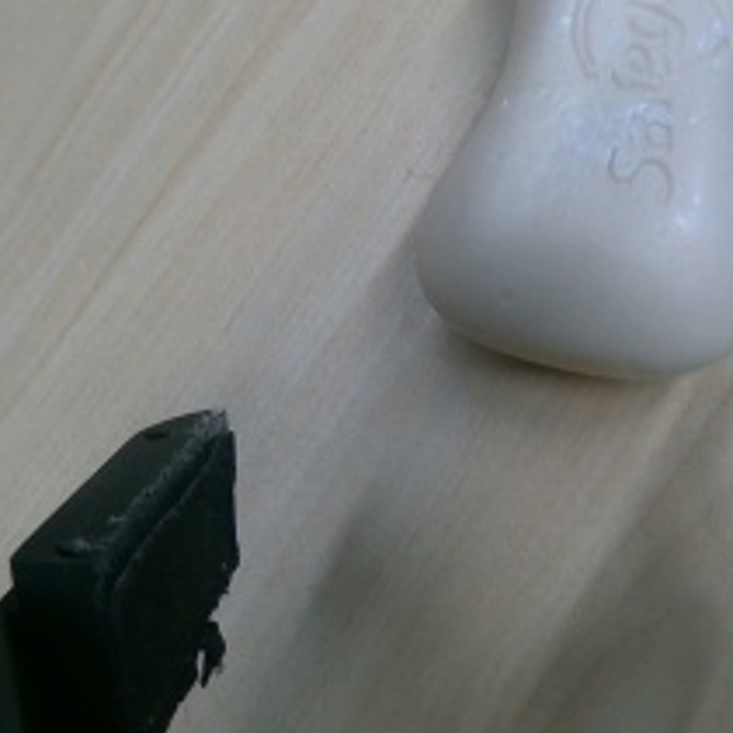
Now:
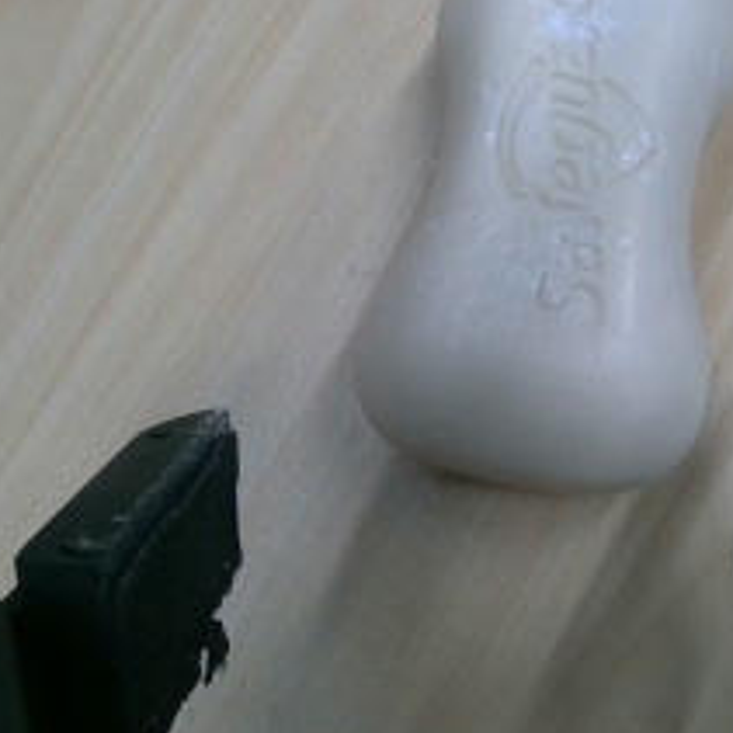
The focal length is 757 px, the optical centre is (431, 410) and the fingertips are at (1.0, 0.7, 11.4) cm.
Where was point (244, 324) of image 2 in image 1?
[301, 219]
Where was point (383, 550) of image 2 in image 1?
[428, 443]
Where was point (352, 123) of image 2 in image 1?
[415, 35]
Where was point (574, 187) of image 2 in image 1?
[647, 70]
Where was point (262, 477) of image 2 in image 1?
[310, 367]
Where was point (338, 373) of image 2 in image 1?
[394, 268]
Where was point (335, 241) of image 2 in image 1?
[393, 144]
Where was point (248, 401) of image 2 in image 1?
[302, 291]
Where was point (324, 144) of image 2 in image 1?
[387, 53]
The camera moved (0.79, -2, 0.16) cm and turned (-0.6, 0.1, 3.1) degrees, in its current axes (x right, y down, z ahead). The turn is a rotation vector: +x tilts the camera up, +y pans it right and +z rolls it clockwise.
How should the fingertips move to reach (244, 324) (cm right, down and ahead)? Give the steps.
In image 1: (301, 219)
Lens distortion: small
Corrected for the turn = (301, 219) rotated by (0.6, -0.1, -3.1) degrees = (289, 218)
Shift in y = 218 - 324 = -106 px
Pixels from centre = 218 - 410 = -192 px
Depth = (focal length · move down - pixels from centre · move ahead) / shift = (757 · (-2) - (-192) · 0.16) / (-106) = (-1514 - (-30.72)) / (-106) = -1483.28 / (-106) = 14.0 cm
Right of the camera = (x - centre x) · depth / focal length = (244 - 431) · 14.0 / 757 = -3.5 cm
Down from the camera = (y - centre y) · depth / focal length = (324 - 410) · 14.0 / 757 = -1.6 cm
Offset = (right, down, depth) - fingertips = (-3.5, -1.6, 14.0) - (1.0, 0.7, 11.4) = (-4.5, -2.3, 2.6) cm
Would the fingertips close on that exact spot? no
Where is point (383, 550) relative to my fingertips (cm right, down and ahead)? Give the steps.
In image 1: (428, 443)
Lens distortion: small
Corrected for the turn = (428, 443) rotated by (0.6, -0.1, -3.1) degrees = (428, 435)
Shift in y = 435 - 550 = -115 px
Pixels from centre = 435 - 410 = 25 px
Depth = (focal length · move down - pixels from centre · move ahead) / shift = (757 · (-2) - 25 · 0.16) / (-115) = (-1514 - 4) / (-115) = -1518 / (-115) = 13.2 cm
Right of the camera = (x - centre x) · depth / focal length = (383 - 431) · 13.2 / 757 = -0.8 cm
Down from the camera = (y - centre y) · depth / focal length = (550 - 410) · 13.2 / 757 = 2.4 cm
Offset = (right, down, depth) - fingertips = (-0.8, 2.4, 13.2) - (1.0, 0.7, 11.4) = (-1.8, 1.7, 1.8) cm
Would the fingertips close on that exact spot? no
